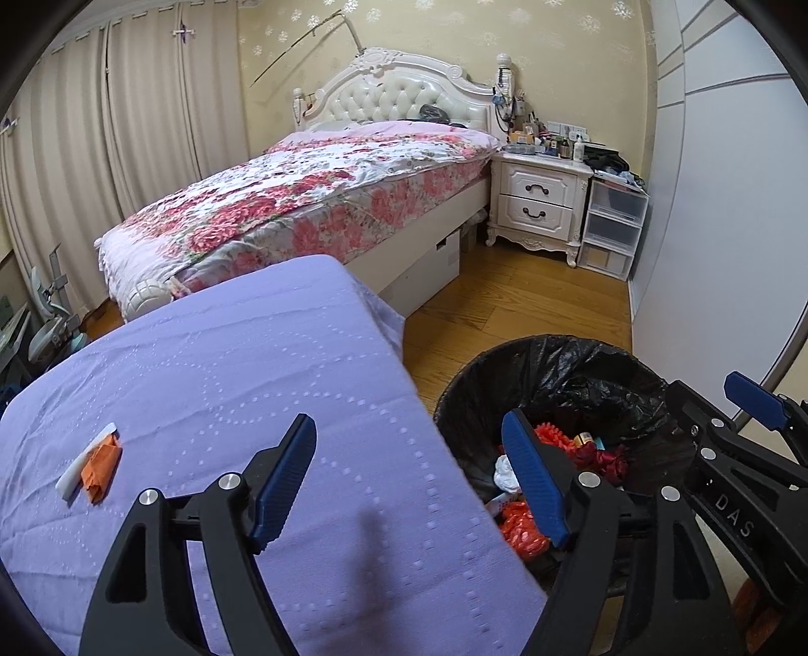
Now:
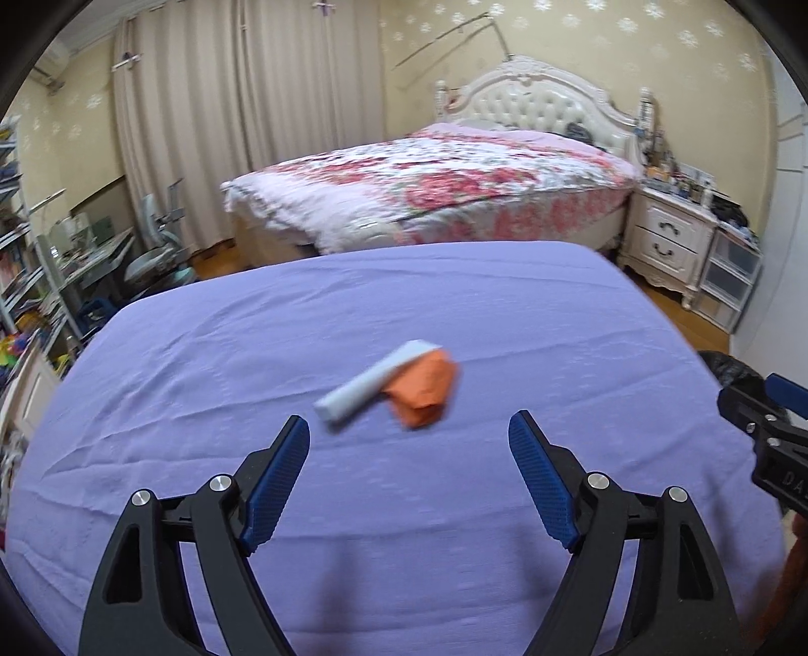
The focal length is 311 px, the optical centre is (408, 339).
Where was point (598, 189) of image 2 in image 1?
[439, 168]
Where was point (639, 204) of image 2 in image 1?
[501, 172]
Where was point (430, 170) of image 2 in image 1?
[237, 198]
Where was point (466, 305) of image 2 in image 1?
[151, 377]
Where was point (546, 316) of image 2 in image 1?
[205, 376]
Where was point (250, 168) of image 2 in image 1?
[121, 219]
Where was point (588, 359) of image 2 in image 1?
[216, 427]
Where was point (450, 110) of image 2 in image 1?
[307, 117]
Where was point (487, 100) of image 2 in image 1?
[340, 100]
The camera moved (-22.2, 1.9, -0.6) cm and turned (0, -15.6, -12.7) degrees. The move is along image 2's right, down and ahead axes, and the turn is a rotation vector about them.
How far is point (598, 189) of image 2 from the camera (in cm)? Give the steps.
In image 1: (439, 168)
Lens distortion: too large to triangulate
Depth ~ 93.0 cm
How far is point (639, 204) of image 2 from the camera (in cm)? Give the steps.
In image 1: (501, 172)
Lens distortion: too large to triangulate
Depth ~ 120.1 cm
